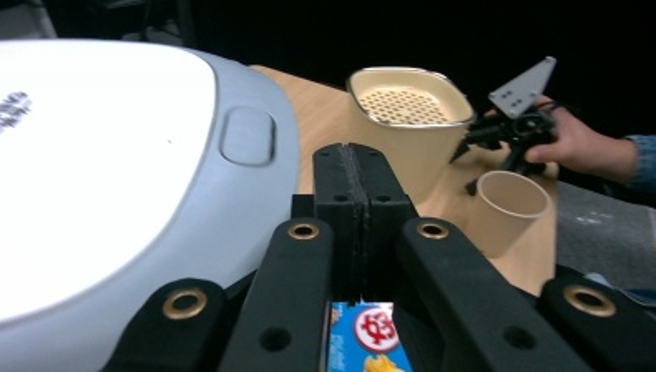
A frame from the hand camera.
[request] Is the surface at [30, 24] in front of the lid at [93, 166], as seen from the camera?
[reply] no
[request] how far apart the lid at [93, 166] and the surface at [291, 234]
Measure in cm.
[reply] 9.1
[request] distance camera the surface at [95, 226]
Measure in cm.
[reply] 10.7
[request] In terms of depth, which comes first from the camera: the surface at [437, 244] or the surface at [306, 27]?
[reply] surface at [437, 244]
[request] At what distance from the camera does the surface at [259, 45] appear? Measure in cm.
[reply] 140.0
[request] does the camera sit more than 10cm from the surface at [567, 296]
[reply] no
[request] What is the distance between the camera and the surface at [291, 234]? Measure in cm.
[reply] 7.6
